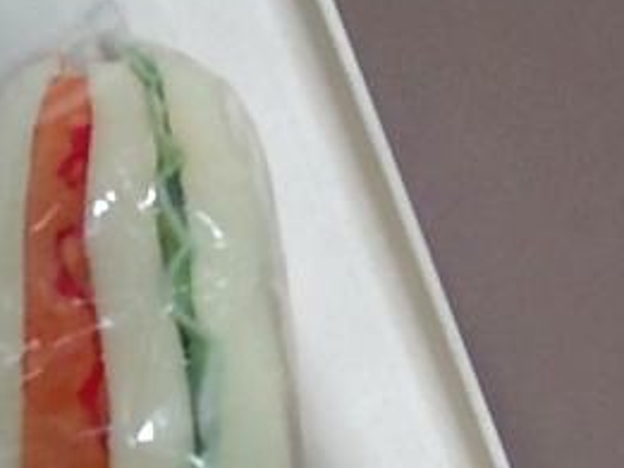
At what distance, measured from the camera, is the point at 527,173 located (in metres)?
0.222

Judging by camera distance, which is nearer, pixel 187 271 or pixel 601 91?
pixel 187 271

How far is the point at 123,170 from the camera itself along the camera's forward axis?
146 millimetres

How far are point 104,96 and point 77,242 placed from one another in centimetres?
2.9

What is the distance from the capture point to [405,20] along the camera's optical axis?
8.34 inches

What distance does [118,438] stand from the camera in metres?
0.125

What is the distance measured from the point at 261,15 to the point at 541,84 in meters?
0.069

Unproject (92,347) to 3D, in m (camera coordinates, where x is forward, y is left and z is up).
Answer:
(0.133, 0.032, -0.017)

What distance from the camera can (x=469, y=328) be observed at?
0.220m

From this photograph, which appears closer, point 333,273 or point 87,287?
point 87,287

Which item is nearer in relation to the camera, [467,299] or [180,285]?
[180,285]

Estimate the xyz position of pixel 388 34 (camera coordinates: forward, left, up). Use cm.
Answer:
(21.1, -1.7, 4.5)

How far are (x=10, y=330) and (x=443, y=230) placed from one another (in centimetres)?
11.2

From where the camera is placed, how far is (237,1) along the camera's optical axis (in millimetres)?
201

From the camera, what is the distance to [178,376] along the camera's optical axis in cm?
13.1

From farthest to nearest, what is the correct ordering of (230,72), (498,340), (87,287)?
(498,340)
(230,72)
(87,287)

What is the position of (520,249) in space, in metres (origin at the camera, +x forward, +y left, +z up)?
(0.223, -0.049, -0.004)

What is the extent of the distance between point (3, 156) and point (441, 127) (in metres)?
0.103

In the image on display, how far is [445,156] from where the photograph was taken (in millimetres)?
216

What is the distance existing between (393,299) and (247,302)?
7.9 cm

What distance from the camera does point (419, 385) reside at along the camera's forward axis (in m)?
0.216

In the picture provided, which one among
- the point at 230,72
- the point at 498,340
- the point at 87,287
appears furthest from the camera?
the point at 498,340

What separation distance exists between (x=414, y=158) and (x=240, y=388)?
97mm
